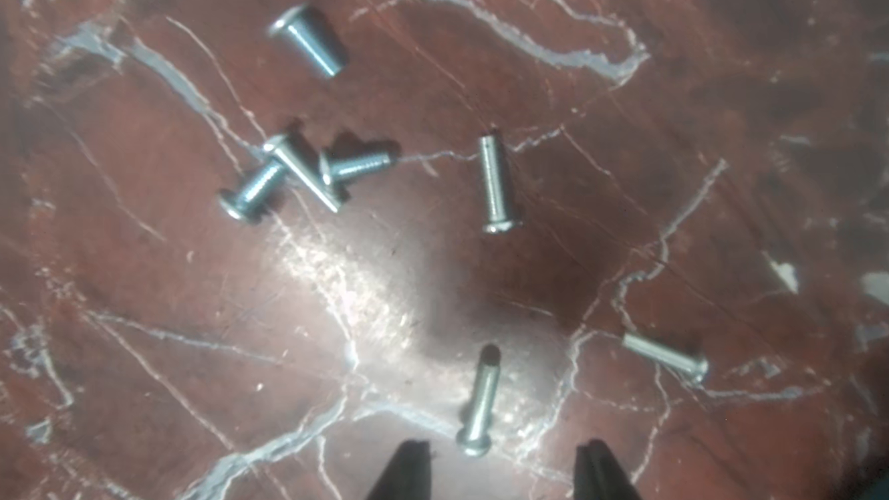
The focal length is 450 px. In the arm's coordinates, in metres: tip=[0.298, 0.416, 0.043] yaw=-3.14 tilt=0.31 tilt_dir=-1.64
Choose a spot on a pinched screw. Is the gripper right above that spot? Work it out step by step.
Pinched screw: at (472, 438)
Spot straight below the gripper: (501, 386)
Gap right in the picture ≈ -0.008 m
Gap up in the picture ≈ -0.016 m
Picture right, in the arm's axes = (cos(yaw), sin(yaw)) = (cos(-3.14), sin(-3.14)) = (-1.000, -0.002)
Picture up, in the arm's axes = (-sin(yaw), cos(yaw)) = (0.002, -1.000)
Move = gap right * picture right + gap up * picture up = -0.008 * (-1.000, -0.002) + (-0.016) * (0.002, -1.000) = (0.008, 0.016) m
New position = tip + move = (0.298, 0.416) + (0.008, 0.016) = (0.306, 0.432) m
Length of the move = sqrt(0.008^2 + 0.016^2) = 0.018 m
Lined up (within 0.02 m)? 0.018 < 0.02, so yes
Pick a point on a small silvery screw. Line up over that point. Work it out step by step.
Small silvery screw: at (691, 366)
Spot straight below the gripper: (501, 386)
Gap right in the picture ≈ 0.049 m
Gap up in the picture ≈ 0.009 m
Picture right, in the arm's axes = (cos(yaw), sin(yaw)) = (cos(-3.14), sin(-3.14)) = (-1.000, -0.002)
Picture up, in the arm's axes = (-sin(yaw), cos(yaw)) = (0.002, -1.000)
Move = gap right * picture right + gap up * picture up = 0.049 * (-1.000, -0.002) + 0.009 * (0.002, -1.000) = (-0.049, -0.009) m
New position = tip + move = (0.298, 0.416) + (-0.049, -0.009) = (0.249, 0.407) m
Length of the move = sqrt((-0.049)^2 + (-0.009)^2) = 0.050 m
Lined up before the move (within 0.02 m)? 0.050 >= 0.02, so no
